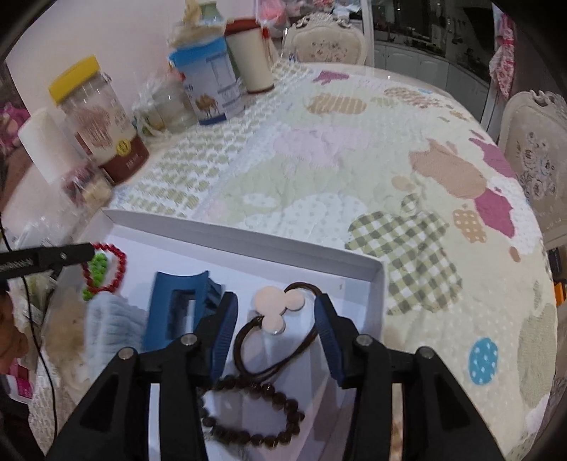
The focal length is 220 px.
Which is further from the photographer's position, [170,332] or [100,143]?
[100,143]

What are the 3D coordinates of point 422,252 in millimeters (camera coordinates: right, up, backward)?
(129, -8, -155)

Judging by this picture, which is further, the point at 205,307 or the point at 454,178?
the point at 454,178

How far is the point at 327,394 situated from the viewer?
115 mm

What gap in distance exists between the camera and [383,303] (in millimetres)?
113

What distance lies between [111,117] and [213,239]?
310 millimetres

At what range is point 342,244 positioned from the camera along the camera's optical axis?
0.576 ft

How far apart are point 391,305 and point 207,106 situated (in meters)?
0.405

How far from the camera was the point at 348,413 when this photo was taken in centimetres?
10.1

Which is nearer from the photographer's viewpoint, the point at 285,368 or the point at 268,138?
the point at 285,368

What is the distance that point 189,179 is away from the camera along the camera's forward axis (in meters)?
0.267

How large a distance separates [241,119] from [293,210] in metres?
0.248

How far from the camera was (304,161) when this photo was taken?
9.55 inches

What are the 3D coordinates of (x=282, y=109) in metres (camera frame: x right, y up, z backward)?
(0.016, 0.240, -0.338)

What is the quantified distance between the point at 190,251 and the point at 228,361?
0.108 m

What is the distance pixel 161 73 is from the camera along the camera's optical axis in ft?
1.139

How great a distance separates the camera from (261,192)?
226mm
